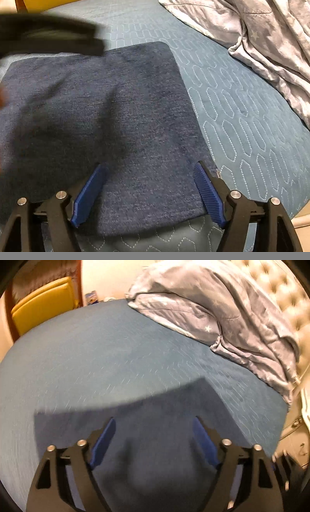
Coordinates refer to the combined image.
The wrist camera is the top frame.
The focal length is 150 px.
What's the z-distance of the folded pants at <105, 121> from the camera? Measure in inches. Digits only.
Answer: 6
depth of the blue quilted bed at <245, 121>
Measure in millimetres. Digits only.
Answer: 210
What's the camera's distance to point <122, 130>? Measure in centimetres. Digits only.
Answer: 14
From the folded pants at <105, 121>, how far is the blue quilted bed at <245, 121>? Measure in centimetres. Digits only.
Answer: 21
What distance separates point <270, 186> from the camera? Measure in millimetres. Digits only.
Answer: 151
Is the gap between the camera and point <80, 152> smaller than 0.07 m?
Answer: no
